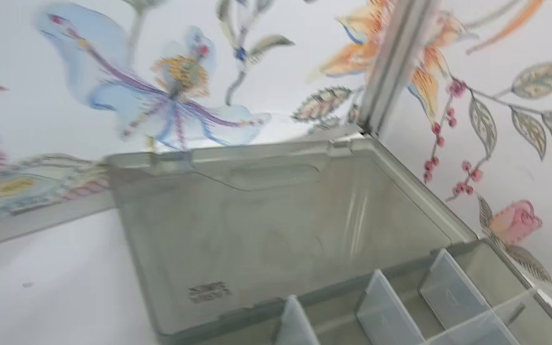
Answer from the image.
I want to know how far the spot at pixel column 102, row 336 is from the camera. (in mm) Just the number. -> 305
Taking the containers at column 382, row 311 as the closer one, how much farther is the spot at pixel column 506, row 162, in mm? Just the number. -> 181
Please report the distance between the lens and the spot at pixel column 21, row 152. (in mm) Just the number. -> 383
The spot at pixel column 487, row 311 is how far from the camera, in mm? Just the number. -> 289
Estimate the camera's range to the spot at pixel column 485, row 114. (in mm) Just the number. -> 491
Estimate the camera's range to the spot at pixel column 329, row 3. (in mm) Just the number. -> 476
